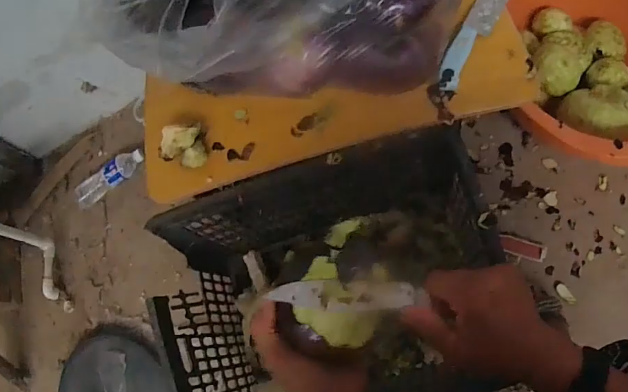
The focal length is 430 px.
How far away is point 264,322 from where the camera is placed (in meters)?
0.296

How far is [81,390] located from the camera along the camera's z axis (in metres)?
0.812

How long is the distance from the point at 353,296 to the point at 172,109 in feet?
1.610

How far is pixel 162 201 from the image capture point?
616 mm

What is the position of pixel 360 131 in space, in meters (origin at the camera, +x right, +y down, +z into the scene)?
(0.061, -0.087, 0.565)

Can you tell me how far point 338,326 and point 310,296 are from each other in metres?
0.029

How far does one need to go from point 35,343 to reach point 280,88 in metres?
0.966

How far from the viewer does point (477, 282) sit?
0.912 ft

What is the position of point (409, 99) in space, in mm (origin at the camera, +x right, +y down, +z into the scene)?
(126, -135, 564)

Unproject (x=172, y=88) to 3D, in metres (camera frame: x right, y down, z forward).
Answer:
(-0.238, -0.183, 0.663)

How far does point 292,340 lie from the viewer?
288 millimetres

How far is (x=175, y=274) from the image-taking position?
876 mm

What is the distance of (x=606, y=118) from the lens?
60.7 centimetres

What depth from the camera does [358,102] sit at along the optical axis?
576mm

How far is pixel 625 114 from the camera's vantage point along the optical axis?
1.965 ft
